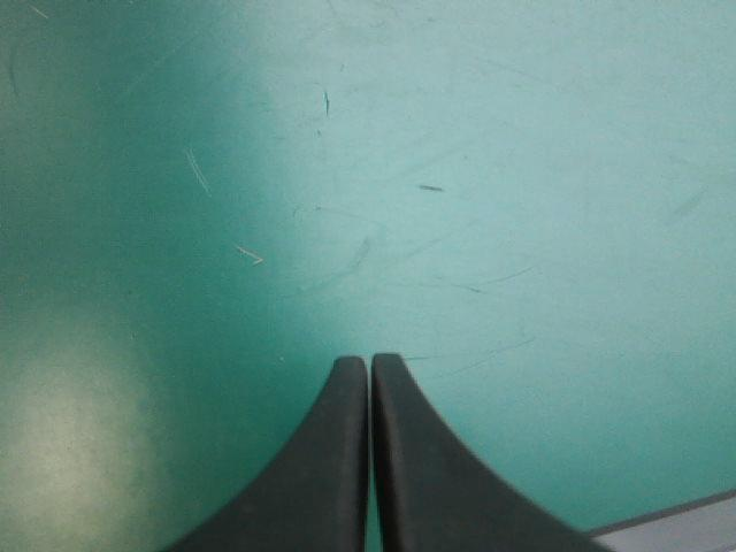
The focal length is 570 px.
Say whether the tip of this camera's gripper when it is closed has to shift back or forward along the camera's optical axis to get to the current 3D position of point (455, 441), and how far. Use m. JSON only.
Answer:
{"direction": "back", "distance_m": 0.037}

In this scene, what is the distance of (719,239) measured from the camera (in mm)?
217

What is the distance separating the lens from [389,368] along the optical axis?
108mm

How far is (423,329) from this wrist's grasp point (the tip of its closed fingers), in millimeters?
83

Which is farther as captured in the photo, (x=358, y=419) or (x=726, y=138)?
(x=726, y=138)

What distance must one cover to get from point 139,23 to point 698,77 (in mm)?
216

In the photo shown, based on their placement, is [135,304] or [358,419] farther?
[135,304]

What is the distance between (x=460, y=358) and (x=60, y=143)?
159 mm

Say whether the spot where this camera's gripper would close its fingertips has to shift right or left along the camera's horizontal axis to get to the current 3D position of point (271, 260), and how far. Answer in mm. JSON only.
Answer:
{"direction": "left", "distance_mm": 34}

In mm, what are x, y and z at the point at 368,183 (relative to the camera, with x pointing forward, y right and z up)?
(208, 2, 24)

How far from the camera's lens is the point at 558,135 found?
218 millimetres

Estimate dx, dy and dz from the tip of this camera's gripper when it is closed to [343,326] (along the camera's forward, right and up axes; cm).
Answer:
(7.8, -0.9, 0.4)

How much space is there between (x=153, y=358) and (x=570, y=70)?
0.187m

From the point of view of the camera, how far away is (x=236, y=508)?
6.7 centimetres

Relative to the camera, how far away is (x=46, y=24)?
20.7cm

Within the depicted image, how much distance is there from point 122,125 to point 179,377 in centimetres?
9.1

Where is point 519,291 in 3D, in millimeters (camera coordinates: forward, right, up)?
(207, 56, -16)

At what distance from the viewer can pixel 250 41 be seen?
0.213m

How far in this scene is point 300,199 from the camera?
8.06 inches

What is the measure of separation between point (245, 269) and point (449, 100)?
3.90 inches

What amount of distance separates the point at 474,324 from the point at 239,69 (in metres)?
0.127

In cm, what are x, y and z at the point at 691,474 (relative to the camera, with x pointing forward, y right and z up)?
(20.0, 11.4, -7.9)

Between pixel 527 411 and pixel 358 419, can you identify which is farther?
pixel 527 411

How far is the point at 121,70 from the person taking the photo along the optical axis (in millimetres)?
206

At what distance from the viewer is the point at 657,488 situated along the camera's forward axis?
19.9cm
